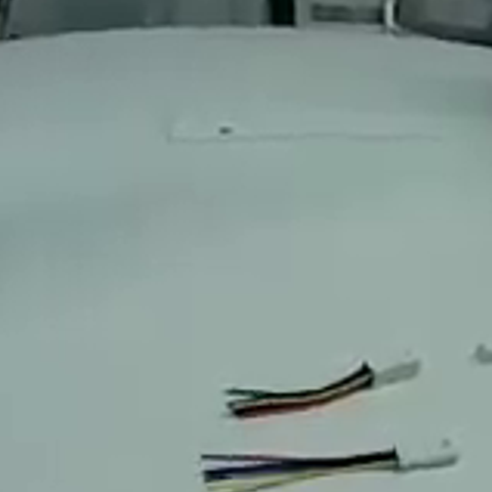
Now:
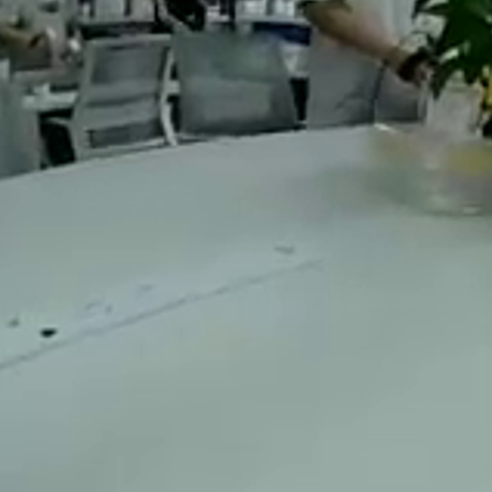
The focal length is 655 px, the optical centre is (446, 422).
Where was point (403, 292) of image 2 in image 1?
[491, 171]
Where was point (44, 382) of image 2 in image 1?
[215, 155]
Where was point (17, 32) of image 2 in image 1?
out of view
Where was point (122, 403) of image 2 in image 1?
[261, 177]
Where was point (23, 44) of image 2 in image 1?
out of view
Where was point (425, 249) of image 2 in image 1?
out of view
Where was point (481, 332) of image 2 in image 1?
out of view
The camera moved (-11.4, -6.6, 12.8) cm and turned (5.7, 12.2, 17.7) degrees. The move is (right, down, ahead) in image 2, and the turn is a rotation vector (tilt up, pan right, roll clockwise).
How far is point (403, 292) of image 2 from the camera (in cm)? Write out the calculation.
Match in image 1: (491, 171)
Lens distortion: too large to triangulate
Estimated depth ≈ 45.4 cm
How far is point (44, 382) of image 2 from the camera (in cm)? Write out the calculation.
Match in image 1: (215, 155)
Lens distortion: too large to triangulate
Estimated depth ≈ 30.1 cm
